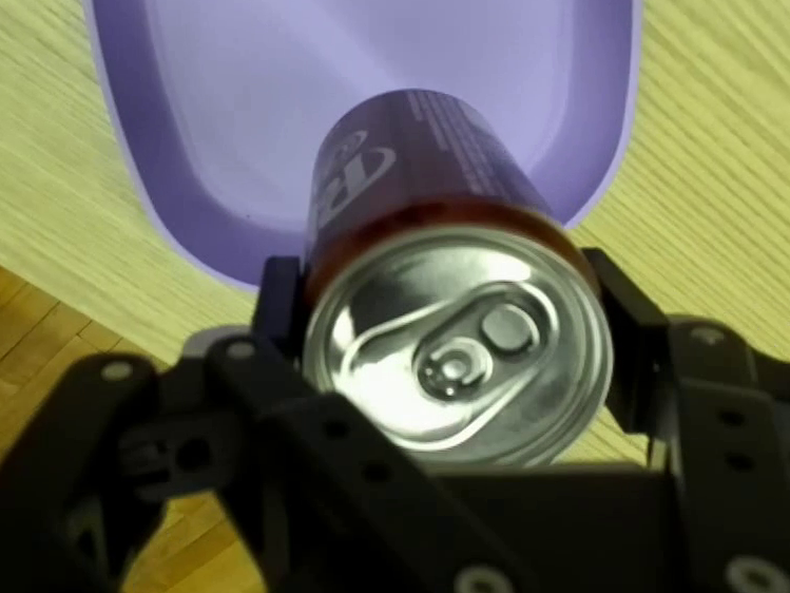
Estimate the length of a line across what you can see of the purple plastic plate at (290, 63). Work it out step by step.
Real size ≈ 18.6 cm
Endpoints: (97, 63), (637, 63)
Size in the image = 637 − 97 = 540 px
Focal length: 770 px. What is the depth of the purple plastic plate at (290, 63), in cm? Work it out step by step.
Depth = focal length × real size ÷ size in the image = 770 × 18.6 ÷ 540 = 26.5 cm
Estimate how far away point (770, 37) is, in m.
0.29
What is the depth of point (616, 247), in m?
0.34
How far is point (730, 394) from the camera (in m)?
0.10
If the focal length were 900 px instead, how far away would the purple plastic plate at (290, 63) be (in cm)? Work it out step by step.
Depth = focal length × real size ÷ size in the image = 900 × 18.6 ÷ 540 = 31.0 cm
